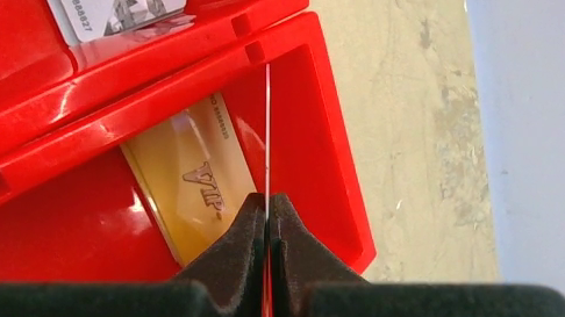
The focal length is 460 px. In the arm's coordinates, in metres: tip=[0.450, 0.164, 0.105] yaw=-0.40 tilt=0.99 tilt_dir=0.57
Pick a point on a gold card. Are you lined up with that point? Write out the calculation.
Gold card: at (188, 164)
Spot straight below the gripper: (155, 170)
Gap right in the picture ≈ 0.017 m
Gap up in the picture ≈ 0.001 m
Picture right, in the arm's axes = (cos(yaw), sin(yaw)) = (cos(-0.40), sin(-0.40)) = (0.921, -0.389)
Picture up, in the arm's axes = (-sin(yaw), cos(yaw)) = (0.389, 0.921)
Move = gap right × picture right + gap up × picture up = 0.017 × (0.921, -0.389) + 0.001 × (0.389, 0.921) = (0.016, -0.006) m
Target = tip + move = (0.450, 0.164) + (0.016, -0.006) = (0.466, 0.158) m
Length of the move = √(0.016² + (-0.006)²) = 0.017 m
Lined up (within 0.02 m)? 0.017 < 0.02, so yes
